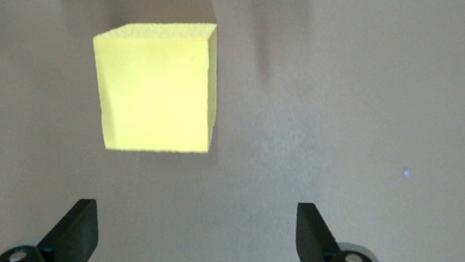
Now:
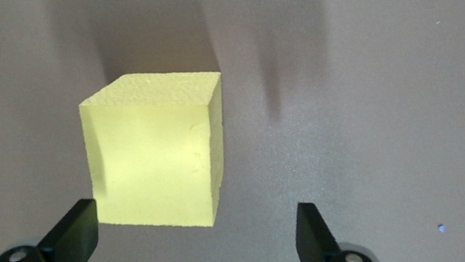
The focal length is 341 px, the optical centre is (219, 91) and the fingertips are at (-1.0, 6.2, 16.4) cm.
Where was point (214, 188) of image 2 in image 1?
[210, 121]
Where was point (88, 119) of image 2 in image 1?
[101, 51]
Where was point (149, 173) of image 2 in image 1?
[153, 102]
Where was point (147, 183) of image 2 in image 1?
[151, 111]
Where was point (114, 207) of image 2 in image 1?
[119, 133]
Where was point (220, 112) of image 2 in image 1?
[215, 58]
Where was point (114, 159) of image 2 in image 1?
[122, 89]
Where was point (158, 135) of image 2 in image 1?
[162, 66]
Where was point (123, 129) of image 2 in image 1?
[132, 60]
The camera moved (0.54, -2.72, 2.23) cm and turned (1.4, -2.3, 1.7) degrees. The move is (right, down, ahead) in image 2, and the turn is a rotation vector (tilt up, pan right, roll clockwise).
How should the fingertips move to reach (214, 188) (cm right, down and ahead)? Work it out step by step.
Same point in image 1: (210, 121)
Lens distortion: small
Corrected for the turn = (210, 121) rotated by (-1.4, 2.3, -1.7) degrees = (225, 129)
Shift in y = 129 − 188 = -59 px
Pixels from centre = 129 − 91 = 38 px
Depth = (focal length × move down − pixels from centre × move ahead) / shift = (341 × (-2.72) − 38 × 2.23) / (-59) = (-927.52 − 84.74) / (-59) = -1012.26 / (-59) = 17.2 cm
Right of the camera = (x − centre x) × depth / focal length = (214 − 219) × 17.2 / 341 = -0.3 cm
Down from the camera = (y − centre y) × depth / focal length = (188 − 91) × 17.2 / 341 = 4.9 cm
Offset = (right, down, depth) − fingertips = (-0.3, 4.9, 17.2) − (-1.0, 6.2, 16.4) = (0.7, -1.3, 0.8) cm
If I closed now, would that point be between the fingertips? maybe
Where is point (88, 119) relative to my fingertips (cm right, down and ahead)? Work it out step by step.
Same point in image 1: (101, 51)
Lens distortion: small
Corrected for the turn = (101, 51) rotated by (-1.4, 2.3, -1.7) degrees = (115, 63)
Shift in y = 63 − 119 = -56 px
Pixels from centre = 63 − 91 = -28 px
Depth = (focal length × move down − pixels from centre × move ahead) / shift = (341 × (-2.72) − (-28) × 2.23) / (-56) = (-927.52 − (-62.44)) / (-56) = -865.08 / (-56) = 15.4 cm
Right of the camera = (x − centre x) × depth / focal length = (88 − 219) × 15.4 / 341 = -5.9 cm
Down from the camera = (y − centre y) × depth / focal length = (119 − 91) × 15.4 / 341 = 1.3 cm
Offset = (right, down, depth) − fingertips = (-5.9, 1.3, 15.4) − (-1.0, 6.2, 16.4) = (-4.9, -4.9, -1.0) cm
If I closed now, would that point be between the fingertips? no
